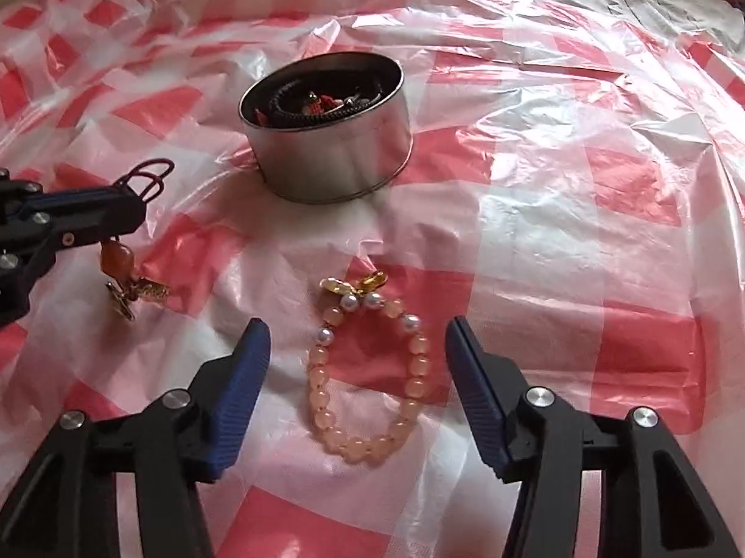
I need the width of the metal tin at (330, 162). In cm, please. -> 8.7 centimetres.
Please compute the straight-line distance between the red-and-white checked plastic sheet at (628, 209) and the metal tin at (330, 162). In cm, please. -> 16.0 centimetres.
